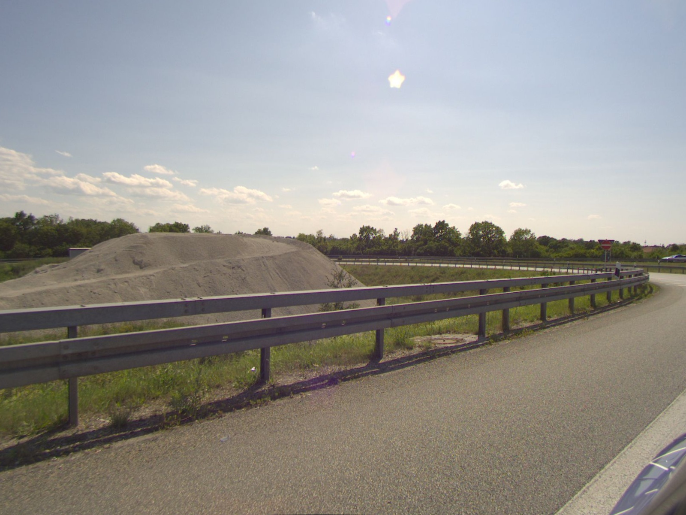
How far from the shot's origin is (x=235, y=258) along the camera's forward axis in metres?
50.6

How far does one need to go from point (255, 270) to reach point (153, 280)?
10.4 m

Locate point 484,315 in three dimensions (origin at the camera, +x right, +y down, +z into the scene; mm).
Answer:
(2733, 1080, 8444)

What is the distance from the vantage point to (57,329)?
28456 mm

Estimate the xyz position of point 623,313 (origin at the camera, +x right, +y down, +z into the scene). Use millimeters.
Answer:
(7089, 1372, 11225)

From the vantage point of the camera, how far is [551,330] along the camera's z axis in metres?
8.39

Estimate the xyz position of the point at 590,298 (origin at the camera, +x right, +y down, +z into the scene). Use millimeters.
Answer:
(7866, 1264, 14036)

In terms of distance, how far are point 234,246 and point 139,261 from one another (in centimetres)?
1283

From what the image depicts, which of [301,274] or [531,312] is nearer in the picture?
[531,312]

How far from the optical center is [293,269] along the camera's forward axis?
153ft

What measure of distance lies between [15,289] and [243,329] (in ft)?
65.1

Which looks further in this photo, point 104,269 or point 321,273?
point 321,273

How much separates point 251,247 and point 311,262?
10.8m

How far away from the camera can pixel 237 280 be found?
41.3 m

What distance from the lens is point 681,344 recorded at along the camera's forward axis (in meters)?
7.27

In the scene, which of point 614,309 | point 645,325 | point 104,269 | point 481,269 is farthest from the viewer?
point 481,269

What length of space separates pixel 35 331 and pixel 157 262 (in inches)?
668

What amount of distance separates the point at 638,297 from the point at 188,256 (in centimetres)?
4217

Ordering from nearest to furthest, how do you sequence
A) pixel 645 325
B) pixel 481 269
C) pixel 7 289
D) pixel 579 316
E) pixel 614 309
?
1. pixel 645 325
2. pixel 579 316
3. pixel 614 309
4. pixel 7 289
5. pixel 481 269

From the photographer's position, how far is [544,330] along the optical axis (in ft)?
28.4

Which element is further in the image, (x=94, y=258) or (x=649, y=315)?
(x=94, y=258)

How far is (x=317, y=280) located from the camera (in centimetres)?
4668

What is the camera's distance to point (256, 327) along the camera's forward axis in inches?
1437
